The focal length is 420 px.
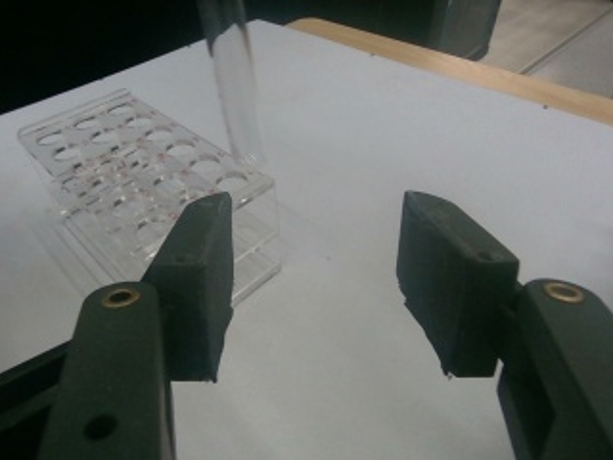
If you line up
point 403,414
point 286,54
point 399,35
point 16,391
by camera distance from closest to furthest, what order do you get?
point 16,391, point 403,414, point 286,54, point 399,35

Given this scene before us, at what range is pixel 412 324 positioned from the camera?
236 millimetres

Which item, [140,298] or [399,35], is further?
[399,35]

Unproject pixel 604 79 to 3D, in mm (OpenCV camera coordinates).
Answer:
(1366, -692, 1967)

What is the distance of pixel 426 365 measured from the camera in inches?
8.61

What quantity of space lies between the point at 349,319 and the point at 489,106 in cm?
28.3

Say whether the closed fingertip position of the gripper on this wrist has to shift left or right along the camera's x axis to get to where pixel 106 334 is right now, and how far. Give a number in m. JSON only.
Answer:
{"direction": "left", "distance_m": 0.034}

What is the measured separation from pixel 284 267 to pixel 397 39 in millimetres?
1431

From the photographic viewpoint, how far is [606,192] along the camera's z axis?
12.42 inches

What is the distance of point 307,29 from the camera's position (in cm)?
61.3

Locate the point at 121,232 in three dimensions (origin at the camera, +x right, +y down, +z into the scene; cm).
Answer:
(-8.8, 0.1, 19.4)

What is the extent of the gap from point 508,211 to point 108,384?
303 millimetres

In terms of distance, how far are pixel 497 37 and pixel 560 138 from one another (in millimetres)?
2364

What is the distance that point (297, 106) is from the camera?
41.4 centimetres

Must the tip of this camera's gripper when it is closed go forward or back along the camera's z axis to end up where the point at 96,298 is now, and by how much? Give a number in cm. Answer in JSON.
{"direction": "back", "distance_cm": 4.3}

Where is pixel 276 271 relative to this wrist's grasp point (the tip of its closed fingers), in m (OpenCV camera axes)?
(-0.022, 0.020, 0.150)

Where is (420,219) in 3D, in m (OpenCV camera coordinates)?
(0.025, -0.002, 0.094)

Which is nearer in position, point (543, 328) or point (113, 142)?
point (543, 328)

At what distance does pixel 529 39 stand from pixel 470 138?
2.434 metres

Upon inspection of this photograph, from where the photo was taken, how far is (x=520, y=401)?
0.071 metres

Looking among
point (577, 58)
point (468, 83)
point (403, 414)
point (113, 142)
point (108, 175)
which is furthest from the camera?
point (577, 58)

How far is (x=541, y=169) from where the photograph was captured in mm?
337

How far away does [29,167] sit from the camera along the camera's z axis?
1.135 feet

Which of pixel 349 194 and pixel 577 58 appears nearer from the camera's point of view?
pixel 349 194

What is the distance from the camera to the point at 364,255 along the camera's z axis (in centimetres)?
27.3

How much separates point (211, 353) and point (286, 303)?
168 mm

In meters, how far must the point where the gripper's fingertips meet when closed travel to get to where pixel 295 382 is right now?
0.123
